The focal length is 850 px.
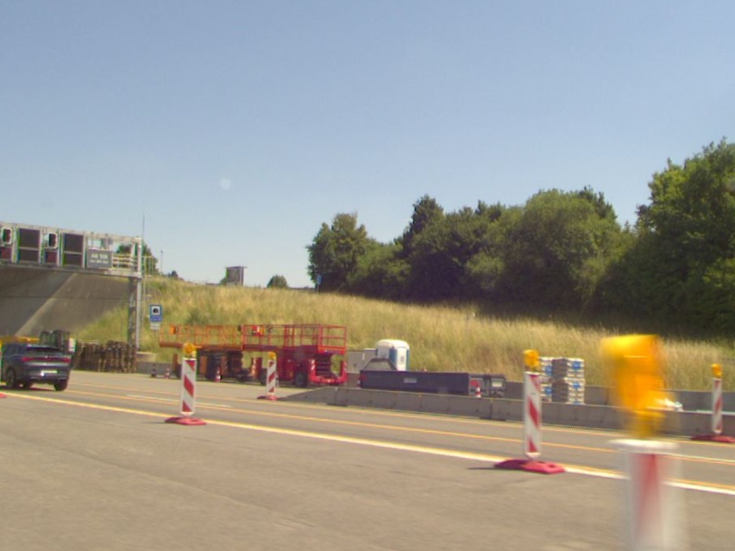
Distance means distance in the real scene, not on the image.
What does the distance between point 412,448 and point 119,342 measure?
46.3 meters

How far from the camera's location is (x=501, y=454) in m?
13.1

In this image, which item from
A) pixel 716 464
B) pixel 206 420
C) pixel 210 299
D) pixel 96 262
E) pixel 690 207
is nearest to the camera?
pixel 716 464

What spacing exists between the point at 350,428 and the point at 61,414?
20.7 feet

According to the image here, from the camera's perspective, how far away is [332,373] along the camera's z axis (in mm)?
41428

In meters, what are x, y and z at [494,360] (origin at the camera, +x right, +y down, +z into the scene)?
(6.21, 3.95, 40.80)

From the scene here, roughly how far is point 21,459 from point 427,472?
207 inches

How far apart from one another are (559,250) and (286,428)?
159ft

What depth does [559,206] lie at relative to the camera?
62.6m

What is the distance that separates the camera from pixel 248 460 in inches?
459

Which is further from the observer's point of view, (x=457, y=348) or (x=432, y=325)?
(x=432, y=325)

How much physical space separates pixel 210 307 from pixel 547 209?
26467mm

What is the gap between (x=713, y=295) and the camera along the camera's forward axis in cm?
4695

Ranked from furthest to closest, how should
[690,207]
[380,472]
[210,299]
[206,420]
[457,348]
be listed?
1. [210,299]
2. [690,207]
3. [457,348]
4. [206,420]
5. [380,472]

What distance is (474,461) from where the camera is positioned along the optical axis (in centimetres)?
1213

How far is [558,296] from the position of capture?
61.9m

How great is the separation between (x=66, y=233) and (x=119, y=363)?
31.1 feet

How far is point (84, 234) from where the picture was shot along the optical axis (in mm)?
59797

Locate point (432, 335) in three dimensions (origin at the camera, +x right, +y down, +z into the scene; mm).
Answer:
(3585, 3183, 46104)

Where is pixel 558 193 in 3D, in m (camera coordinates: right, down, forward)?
(14.94, -6.14, 65.46)

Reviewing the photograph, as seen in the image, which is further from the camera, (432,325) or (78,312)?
(78,312)

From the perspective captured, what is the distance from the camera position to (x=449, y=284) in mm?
76357

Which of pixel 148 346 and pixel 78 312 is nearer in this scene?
pixel 148 346
